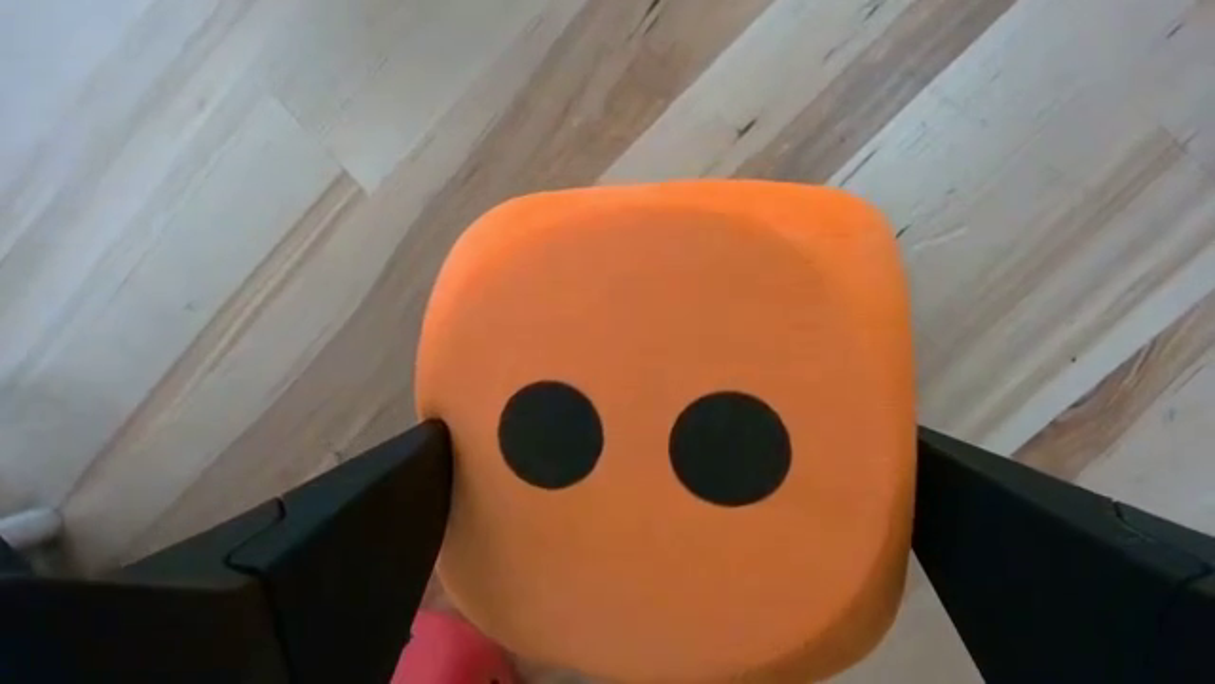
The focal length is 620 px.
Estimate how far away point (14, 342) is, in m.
0.174
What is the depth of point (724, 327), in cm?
9.0
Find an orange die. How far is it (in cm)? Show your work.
Pixel: (663, 325)
Opposite edges: (448, 431), (915, 431)
Size in pixels = 915 - 448 = 467 px
Real size ≈ 7.2 cm
Distance = focal length · real size / size in pixels = 620 · 7.2 / 467 = 9.6 cm
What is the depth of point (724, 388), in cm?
9.2
